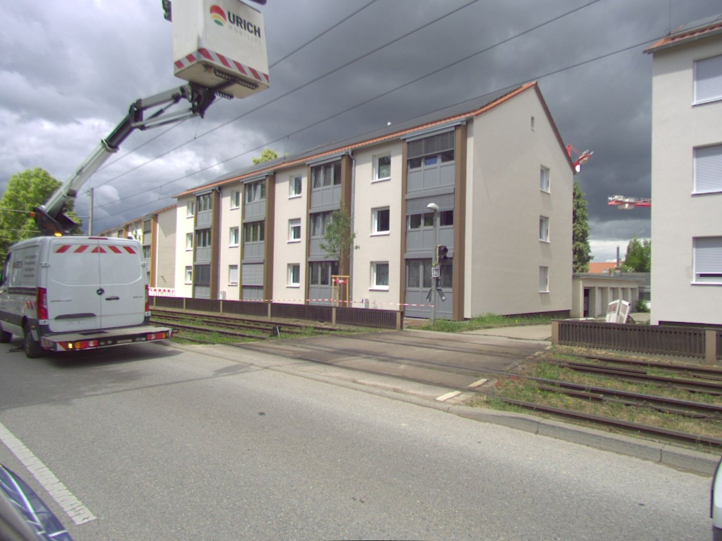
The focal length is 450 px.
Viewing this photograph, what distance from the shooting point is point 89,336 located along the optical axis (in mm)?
8067

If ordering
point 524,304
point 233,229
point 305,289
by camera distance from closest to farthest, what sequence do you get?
1. point 524,304
2. point 305,289
3. point 233,229

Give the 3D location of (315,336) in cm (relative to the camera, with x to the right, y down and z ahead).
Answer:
(-122, 171, 1203)

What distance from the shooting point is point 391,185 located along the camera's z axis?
21.6 metres

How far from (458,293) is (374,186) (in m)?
7.32

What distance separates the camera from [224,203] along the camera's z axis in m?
33.1

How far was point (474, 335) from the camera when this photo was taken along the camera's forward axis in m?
13.4

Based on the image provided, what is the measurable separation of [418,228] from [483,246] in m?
3.29

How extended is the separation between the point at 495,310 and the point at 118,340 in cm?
1550

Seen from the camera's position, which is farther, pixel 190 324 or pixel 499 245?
pixel 499 245

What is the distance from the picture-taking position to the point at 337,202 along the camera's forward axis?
2378 cm

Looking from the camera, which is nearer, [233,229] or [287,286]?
[287,286]

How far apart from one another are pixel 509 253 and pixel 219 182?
2343 cm

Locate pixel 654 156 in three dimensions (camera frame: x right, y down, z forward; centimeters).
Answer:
(924, -349, 1384)

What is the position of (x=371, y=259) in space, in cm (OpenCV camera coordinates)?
(54, -56, 2241)

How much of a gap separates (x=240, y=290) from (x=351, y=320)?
16.8 m

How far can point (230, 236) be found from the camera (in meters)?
32.5

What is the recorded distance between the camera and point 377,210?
74.2 ft

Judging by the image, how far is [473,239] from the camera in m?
18.4

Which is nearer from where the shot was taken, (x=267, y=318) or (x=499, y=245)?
(x=267, y=318)

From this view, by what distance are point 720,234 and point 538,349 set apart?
756 cm

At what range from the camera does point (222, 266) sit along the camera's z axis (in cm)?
3308

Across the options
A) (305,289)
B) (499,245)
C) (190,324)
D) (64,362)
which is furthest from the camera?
(305,289)
